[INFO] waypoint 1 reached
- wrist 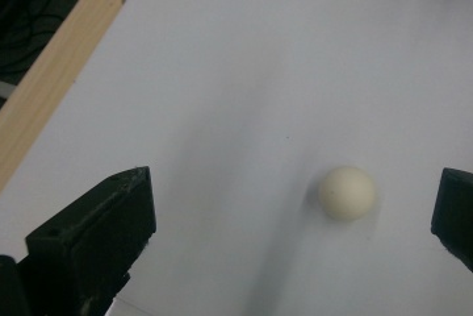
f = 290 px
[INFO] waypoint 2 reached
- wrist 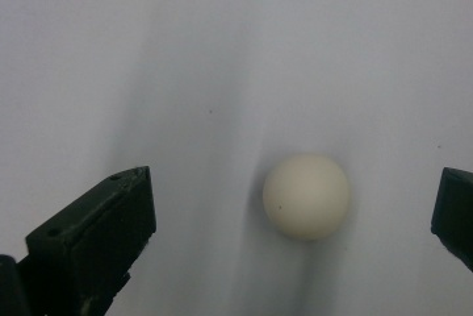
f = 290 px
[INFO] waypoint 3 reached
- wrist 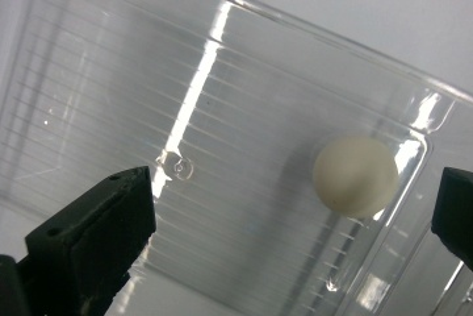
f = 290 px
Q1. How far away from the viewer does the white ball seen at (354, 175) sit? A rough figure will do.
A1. 160mm

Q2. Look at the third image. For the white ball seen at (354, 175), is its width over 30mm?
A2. yep

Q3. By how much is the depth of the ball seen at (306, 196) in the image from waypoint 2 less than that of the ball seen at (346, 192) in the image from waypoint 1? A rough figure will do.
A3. 76mm

